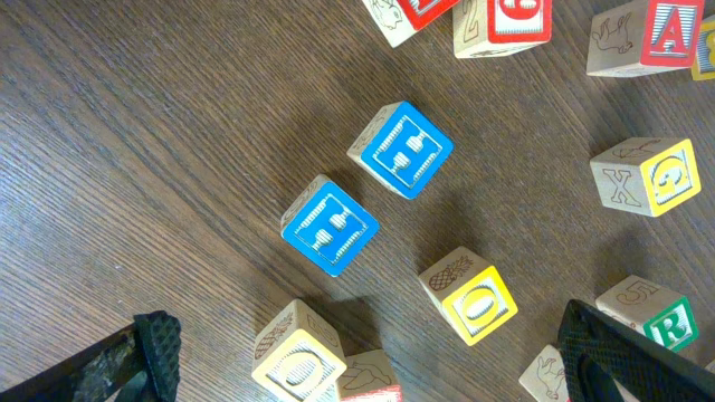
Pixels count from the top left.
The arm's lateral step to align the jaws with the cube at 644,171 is 14.0 cm right.
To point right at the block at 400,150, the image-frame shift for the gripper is up.
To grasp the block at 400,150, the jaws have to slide right.
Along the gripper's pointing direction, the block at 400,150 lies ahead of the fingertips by 7.2 cm.
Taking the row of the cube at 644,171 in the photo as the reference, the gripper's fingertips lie below it.
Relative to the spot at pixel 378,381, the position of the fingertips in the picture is higher.
